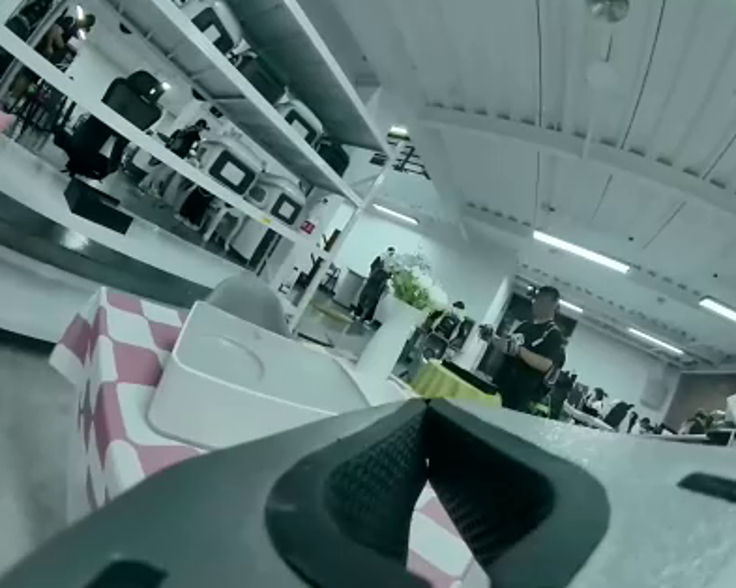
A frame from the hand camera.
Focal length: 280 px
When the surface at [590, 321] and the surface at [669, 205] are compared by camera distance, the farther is the surface at [590, 321].
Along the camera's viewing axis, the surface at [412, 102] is 2.46m out.
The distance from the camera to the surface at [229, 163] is 1.32m.
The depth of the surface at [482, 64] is 1.71m.
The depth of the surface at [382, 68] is 2.05m.
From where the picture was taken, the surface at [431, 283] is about 0.74m away.
